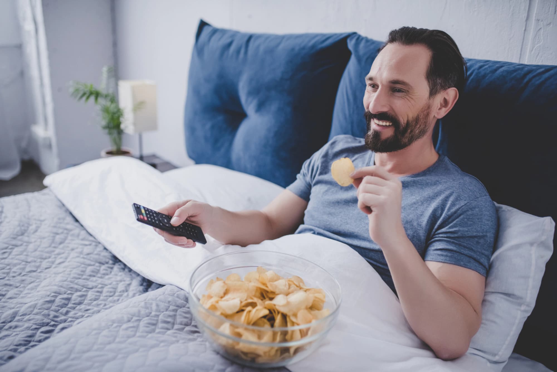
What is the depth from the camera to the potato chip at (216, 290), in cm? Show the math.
Opposite edges: (206, 288), (226, 288)
Actual size parallel to the image plane ~ 3.2 cm
Size in pixels = 226 - 206 = 20 px
Focal length ~ 430 px
Depth = focal length * actual size / size in pixels = 430 * 3.2 / 20 = 68.8 cm
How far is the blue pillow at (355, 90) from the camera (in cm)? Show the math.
Opposite edges: (365, 36), (346, 134)
Actual size parallel to the image plane ~ 29.2 cm
Size in pixels = sqrt((365 - 346)**2 + (134 - 36)**2) = 100 px
Depth = focal length * actual size / size in pixels = 430 * 29.2 / 100 = 125.6 cm
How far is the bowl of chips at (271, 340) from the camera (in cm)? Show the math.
Opposite edges: (188, 300), (341, 300)
Actual size parallel to the image plane ~ 23.3 cm
Size in pixels = 341 - 188 = 153 px
Depth = focal length * actual size / size in pixels = 430 * 23.3 / 153 = 65.5 cm
